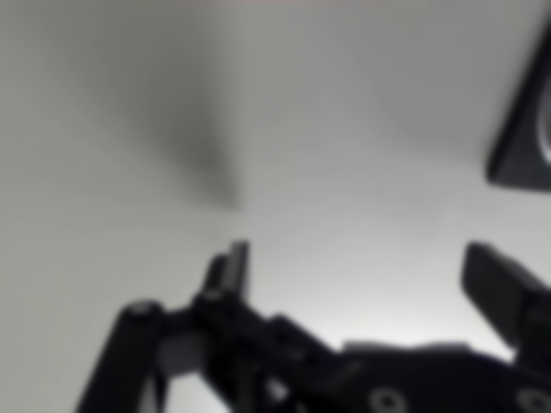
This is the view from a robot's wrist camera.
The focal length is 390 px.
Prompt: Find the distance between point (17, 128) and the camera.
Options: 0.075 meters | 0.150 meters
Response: 0.150 meters

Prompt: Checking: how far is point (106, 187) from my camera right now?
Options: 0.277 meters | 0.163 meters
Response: 0.163 meters

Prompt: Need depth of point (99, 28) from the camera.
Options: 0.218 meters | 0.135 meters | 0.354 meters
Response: 0.135 meters

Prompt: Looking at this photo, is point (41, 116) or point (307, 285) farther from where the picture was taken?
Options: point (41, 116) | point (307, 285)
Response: point (307, 285)

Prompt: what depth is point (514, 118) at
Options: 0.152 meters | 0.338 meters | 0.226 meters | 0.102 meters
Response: 0.152 meters

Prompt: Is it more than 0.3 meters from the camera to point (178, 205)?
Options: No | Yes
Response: No

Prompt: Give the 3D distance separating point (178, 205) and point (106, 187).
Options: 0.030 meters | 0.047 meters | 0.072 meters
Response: 0.030 meters

